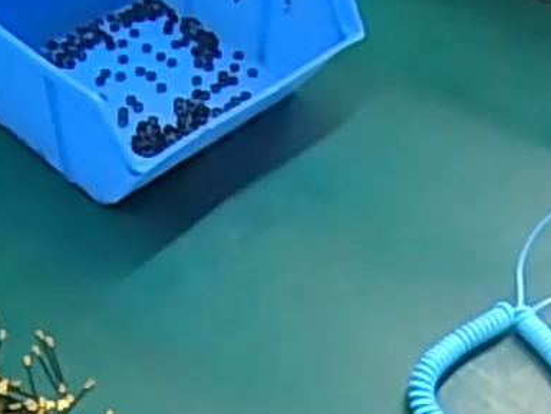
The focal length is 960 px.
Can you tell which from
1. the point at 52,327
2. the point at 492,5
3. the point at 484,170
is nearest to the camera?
the point at 52,327

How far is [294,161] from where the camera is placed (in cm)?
39.1

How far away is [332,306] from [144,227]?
7.7 centimetres

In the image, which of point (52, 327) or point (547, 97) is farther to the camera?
point (547, 97)

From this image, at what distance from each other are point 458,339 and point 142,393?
0.348ft

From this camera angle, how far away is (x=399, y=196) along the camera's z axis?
39.0 cm

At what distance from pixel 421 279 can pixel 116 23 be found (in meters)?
0.189

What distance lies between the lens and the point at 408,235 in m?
0.378

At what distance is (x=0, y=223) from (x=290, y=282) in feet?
0.371

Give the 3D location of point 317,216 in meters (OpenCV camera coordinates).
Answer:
(0.016, 0.004, 0.378)

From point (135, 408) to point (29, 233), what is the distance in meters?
0.089

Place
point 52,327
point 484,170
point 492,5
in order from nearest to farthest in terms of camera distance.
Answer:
point 52,327 < point 484,170 < point 492,5

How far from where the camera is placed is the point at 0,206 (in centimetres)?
37.1

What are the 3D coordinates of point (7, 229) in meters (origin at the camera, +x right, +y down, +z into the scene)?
(-0.102, 0.009, 0.363)

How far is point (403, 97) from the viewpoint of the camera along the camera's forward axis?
42.0cm

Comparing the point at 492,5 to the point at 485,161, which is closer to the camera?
the point at 485,161

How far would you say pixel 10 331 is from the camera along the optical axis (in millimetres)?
326

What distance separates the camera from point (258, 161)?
1.272 feet

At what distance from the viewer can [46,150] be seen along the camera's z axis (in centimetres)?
37.8

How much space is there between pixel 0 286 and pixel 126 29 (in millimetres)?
153

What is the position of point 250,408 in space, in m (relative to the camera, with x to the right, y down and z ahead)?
(-0.008, 0.066, 0.313)

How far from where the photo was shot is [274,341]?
13.20 inches

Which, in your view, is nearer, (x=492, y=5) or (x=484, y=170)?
(x=484, y=170)
